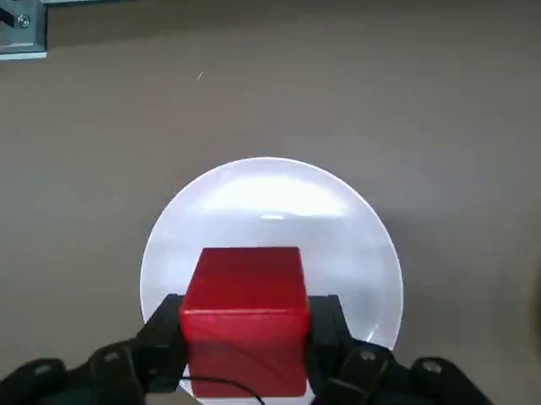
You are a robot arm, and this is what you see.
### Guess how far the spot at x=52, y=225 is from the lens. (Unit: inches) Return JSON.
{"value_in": 10.6}

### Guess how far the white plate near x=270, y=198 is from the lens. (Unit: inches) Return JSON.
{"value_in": 9.3}

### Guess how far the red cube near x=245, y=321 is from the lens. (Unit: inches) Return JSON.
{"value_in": 4.5}

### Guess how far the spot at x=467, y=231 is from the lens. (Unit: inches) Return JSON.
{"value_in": 8.8}

